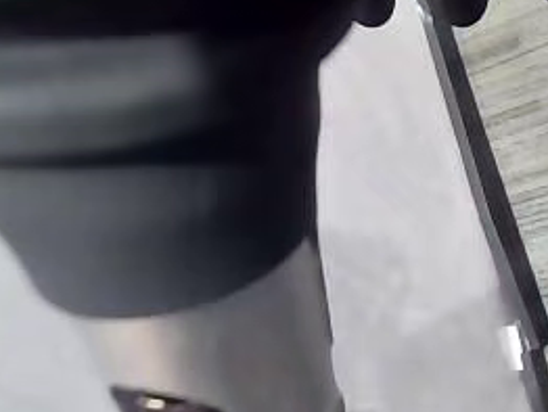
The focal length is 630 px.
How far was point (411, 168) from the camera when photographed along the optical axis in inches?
20.73

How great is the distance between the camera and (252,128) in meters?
0.053

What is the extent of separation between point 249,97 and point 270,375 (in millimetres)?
31

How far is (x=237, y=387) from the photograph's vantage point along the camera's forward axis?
0.067 m

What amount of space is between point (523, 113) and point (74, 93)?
0.635 metres

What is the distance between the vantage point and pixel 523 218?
2.050 feet

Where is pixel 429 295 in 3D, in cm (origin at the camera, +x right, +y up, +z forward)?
(12.2, -7.1, 49.2)

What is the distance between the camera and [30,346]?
0.853 ft

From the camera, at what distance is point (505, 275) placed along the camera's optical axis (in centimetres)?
60.5

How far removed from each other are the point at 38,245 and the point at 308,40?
28 millimetres

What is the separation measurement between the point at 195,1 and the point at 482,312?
1.825 feet

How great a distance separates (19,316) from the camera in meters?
0.259

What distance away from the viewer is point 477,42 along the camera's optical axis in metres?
0.647

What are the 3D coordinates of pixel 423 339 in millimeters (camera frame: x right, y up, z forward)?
(111, -100, 466)

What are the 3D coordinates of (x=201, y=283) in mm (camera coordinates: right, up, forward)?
(-6, -7, 59)

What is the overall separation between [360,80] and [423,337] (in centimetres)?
20.7

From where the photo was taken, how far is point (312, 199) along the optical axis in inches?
2.53
